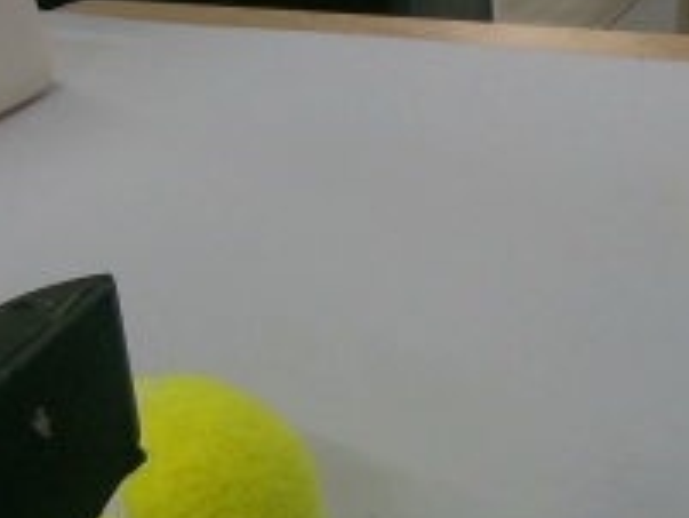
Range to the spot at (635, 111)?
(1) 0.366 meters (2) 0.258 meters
(1)
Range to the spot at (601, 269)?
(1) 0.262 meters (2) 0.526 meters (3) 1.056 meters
(1)
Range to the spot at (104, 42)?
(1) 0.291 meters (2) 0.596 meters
(2)
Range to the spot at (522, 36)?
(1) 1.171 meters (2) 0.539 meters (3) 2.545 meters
(2)
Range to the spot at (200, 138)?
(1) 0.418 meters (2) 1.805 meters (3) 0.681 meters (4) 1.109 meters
(1)
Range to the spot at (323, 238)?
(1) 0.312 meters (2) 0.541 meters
(1)
